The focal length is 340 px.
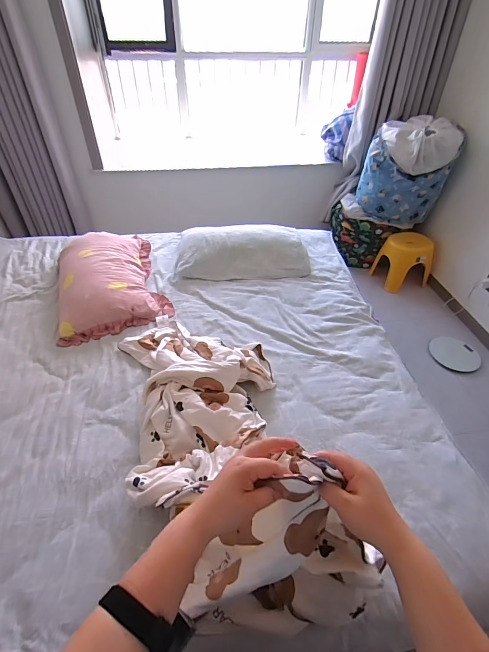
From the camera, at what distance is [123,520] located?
34.40 inches

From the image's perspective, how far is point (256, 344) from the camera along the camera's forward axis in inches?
51.15

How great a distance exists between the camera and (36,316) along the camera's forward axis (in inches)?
57.71

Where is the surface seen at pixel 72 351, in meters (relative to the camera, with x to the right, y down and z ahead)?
(-0.658, 0.098, 1.314)

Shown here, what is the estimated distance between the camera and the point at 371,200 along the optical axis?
2453 mm

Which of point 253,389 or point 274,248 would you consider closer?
point 253,389

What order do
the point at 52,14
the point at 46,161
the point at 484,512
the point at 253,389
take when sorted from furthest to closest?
1. the point at 46,161
2. the point at 52,14
3. the point at 253,389
4. the point at 484,512

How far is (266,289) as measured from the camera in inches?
64.89

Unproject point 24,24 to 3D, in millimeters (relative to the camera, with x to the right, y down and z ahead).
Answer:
(-1212, -1662, 1897)

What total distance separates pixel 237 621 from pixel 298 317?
40.97 inches

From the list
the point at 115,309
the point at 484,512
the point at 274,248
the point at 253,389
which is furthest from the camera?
the point at 274,248

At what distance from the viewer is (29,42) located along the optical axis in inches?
76.43

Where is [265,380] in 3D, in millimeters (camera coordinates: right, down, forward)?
(70, 183, 1166)

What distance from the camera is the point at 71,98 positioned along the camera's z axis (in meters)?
2.21

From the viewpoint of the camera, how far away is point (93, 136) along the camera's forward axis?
7.709 feet

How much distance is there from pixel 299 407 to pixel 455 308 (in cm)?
185.4

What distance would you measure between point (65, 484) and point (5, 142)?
228.9cm

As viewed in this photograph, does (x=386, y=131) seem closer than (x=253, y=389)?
No

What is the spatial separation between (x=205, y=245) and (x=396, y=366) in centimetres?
103.9

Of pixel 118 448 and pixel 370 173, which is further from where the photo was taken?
pixel 370 173

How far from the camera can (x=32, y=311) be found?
1.50 meters

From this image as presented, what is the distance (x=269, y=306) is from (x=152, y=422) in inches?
30.06

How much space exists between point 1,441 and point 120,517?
458mm
